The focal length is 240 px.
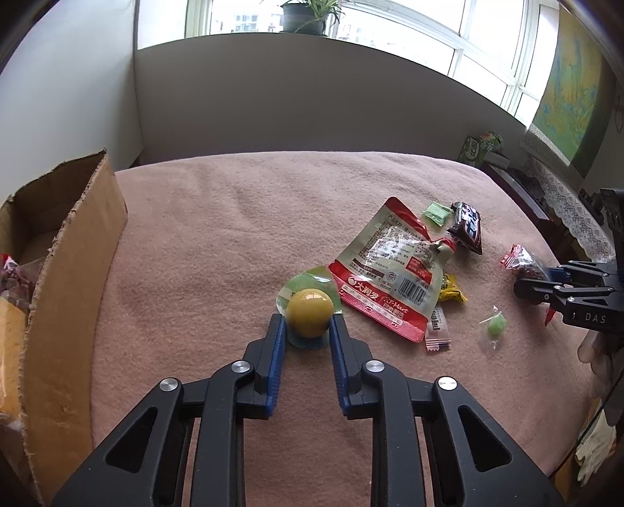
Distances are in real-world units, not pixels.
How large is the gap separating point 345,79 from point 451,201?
0.494m

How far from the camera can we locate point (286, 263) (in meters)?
0.156

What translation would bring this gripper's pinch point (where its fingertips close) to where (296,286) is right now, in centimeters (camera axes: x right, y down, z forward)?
(-0.6, -1.9, 0.8)

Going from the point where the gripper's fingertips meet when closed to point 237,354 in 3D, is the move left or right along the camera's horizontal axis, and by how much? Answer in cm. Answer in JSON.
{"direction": "left", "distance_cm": 3.7}

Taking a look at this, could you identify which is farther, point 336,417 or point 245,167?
point 245,167

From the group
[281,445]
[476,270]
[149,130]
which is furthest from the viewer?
[149,130]

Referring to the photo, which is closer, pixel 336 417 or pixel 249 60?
pixel 336 417

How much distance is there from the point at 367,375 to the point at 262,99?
650 millimetres

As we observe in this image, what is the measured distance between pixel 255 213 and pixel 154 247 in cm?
8.3

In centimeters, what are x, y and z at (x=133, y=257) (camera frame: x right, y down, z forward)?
(-12.6, -0.1, 14.1)

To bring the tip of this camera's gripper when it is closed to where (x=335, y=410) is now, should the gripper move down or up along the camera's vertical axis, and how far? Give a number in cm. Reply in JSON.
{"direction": "down", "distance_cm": 4.1}

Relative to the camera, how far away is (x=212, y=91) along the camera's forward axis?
0.470m

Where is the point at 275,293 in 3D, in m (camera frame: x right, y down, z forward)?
(-0.019, 0.021, 0.143)

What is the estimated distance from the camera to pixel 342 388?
0.072 meters

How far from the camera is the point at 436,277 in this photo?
154 millimetres

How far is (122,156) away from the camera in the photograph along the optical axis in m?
0.422

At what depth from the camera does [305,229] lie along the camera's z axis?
178mm

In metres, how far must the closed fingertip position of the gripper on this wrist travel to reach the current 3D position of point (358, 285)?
0.044

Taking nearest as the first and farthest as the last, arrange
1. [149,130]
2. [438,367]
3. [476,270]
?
[438,367] → [476,270] → [149,130]

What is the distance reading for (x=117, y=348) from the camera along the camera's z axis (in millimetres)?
101

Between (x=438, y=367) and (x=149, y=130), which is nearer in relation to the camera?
(x=438, y=367)

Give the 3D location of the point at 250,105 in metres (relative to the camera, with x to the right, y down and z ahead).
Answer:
(-0.149, -0.402, 0.523)

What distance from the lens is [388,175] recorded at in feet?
0.816

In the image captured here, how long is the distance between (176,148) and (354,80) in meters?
0.533

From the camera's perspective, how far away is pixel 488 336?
0.136 metres

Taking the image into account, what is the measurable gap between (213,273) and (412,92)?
0.748 meters

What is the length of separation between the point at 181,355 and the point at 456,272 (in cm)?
20.7
